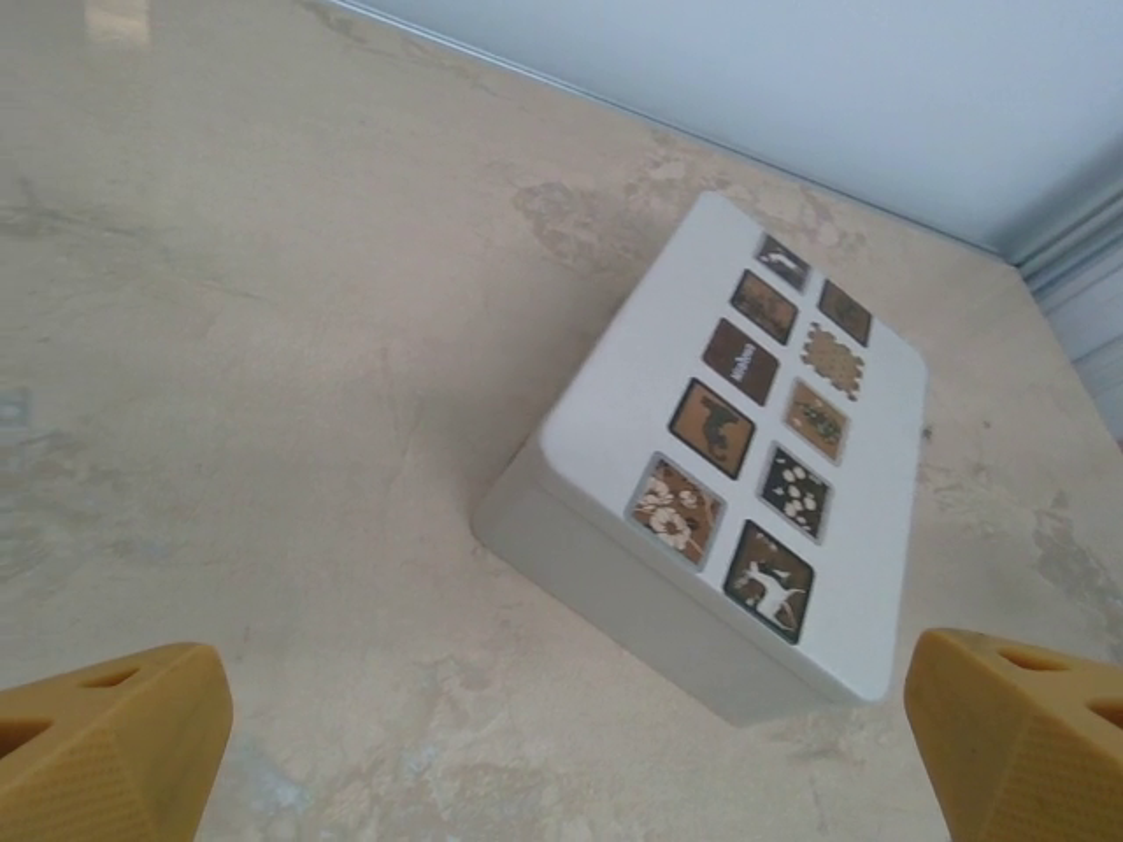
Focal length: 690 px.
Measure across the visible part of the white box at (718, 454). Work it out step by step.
True size ≈ 17.8 cm
Edge pixels: (586, 360), (900, 584)
Size in the image = √((900 - 586)² + (584 - 360)²) = 386 px
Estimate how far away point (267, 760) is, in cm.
24.3
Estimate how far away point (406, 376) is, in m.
0.352
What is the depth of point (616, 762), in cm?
29.9
